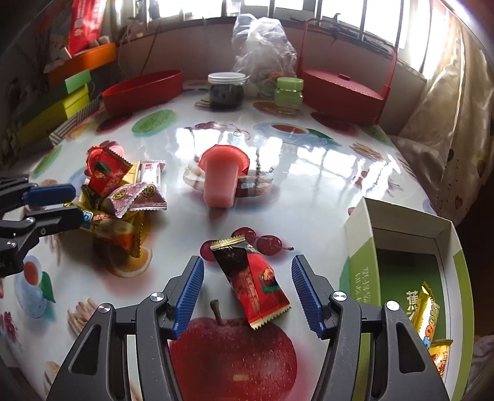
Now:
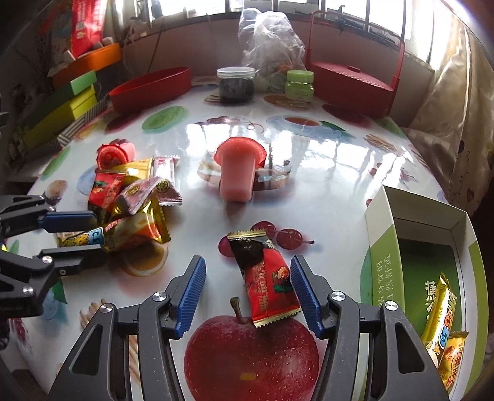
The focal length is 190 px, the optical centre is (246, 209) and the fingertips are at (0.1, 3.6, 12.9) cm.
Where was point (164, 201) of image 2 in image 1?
[150, 206]
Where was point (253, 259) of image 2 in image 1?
[238, 264]
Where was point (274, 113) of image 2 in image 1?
[262, 120]
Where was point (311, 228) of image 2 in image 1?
[291, 234]
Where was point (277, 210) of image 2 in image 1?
[258, 217]
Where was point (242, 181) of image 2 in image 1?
[224, 188]
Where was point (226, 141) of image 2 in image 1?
[210, 148]
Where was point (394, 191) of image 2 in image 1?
[374, 202]
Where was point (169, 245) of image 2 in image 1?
[153, 248]
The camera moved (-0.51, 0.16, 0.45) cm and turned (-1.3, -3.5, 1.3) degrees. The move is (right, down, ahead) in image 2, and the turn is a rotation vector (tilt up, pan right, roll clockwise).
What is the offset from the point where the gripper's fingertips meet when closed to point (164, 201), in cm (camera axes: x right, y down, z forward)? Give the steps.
Match in image 1: (150, 206)
Lens distortion: small
Corrected for the turn = (150, 206) rotated by (1.3, 3.5, -1.3) degrees = (164, 204)
Shift in y = 204 - 201 = 3 px, too small to triangulate
Estimated depth ~ 14.5 cm
Right of the camera ~ -6.7 cm
Down from the camera ~ -0.7 cm
Offset = (right, down, depth) - fingertips = (-6.7, -0.7, 14.5) - (0.1, 3.6, 12.9) = (-6.8, -4.3, 1.6) cm
Between the fingers? no
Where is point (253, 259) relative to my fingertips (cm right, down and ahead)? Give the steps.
Match in image 1: (238, 264)
Lens distortion: small
Corrected for the turn = (238, 264) rotated by (1.3, 3.5, -1.3) degrees = (251, 259)
Shift in x = 251 - 253 = -2 px, too small to triangulate
Estimated depth ~ 11.0 cm
Right of the camera = (x - centre x) * depth / focal length = (253 - 246) * 11.0 / 190 = 0.4 cm
Down from the camera = (y - centre y) * depth / focal length = (259 - 209) * 11.0 / 190 = 2.9 cm
Offset = (right, down, depth) - fingertips = (0.4, 2.9, 11.0) - (0.1, 3.6, 12.9) = (0.3, -0.7, -1.9) cm
Between the fingers? maybe
